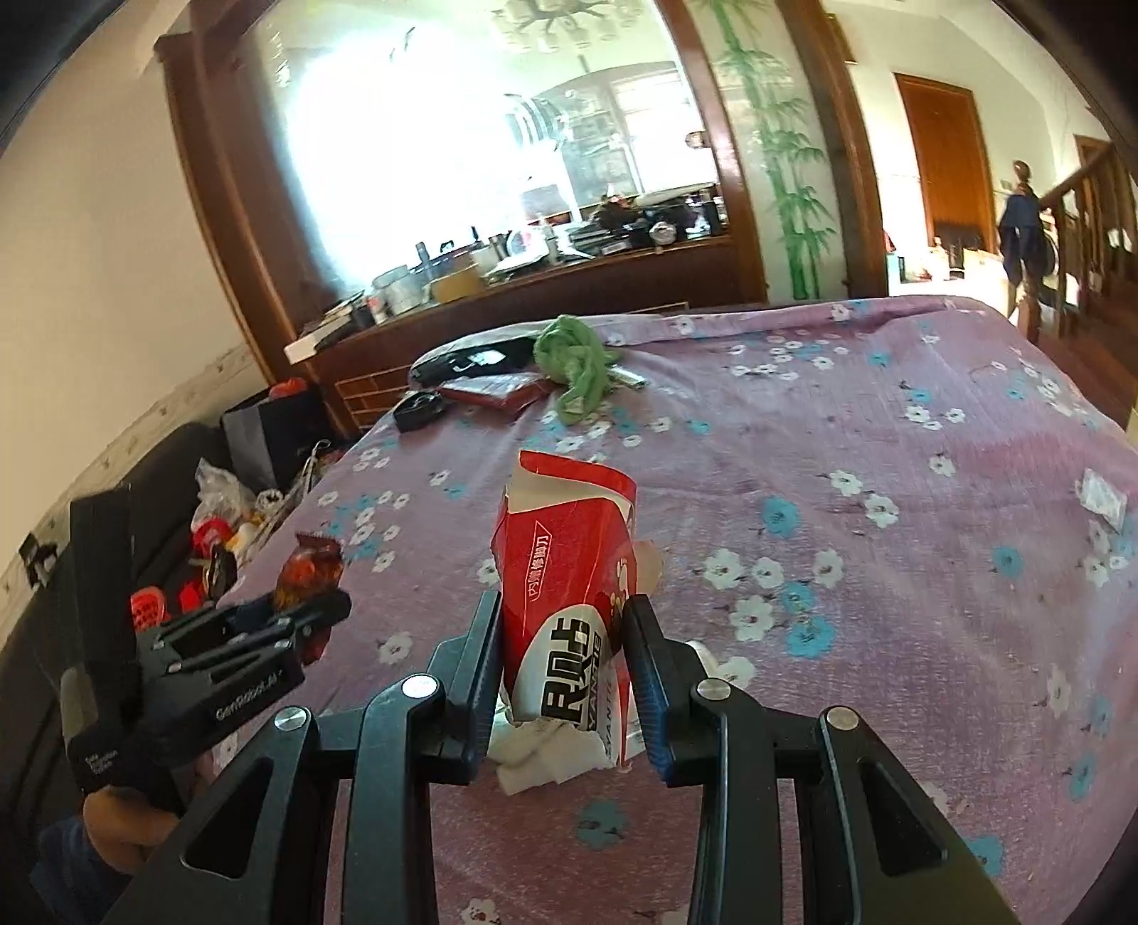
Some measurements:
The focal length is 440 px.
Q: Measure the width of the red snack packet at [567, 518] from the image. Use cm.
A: 2.9 centimeters
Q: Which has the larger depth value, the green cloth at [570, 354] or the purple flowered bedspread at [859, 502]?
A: the green cloth
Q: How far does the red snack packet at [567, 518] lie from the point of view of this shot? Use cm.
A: 11.0 centimeters
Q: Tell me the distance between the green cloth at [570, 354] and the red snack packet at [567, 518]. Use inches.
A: 14.0 inches
